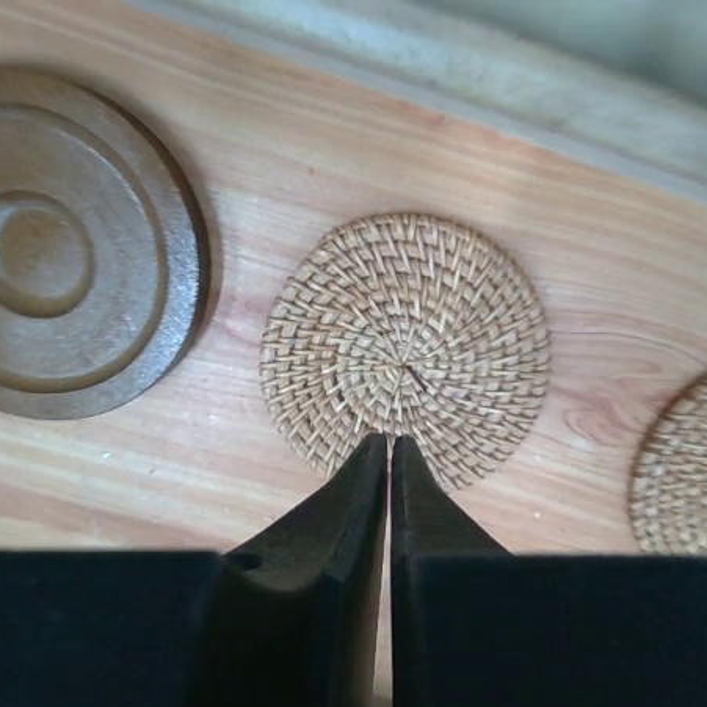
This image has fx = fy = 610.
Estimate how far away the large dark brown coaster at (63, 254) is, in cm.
19.0
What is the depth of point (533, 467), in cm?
22.3
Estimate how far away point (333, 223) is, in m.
0.197
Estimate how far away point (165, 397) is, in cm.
21.5
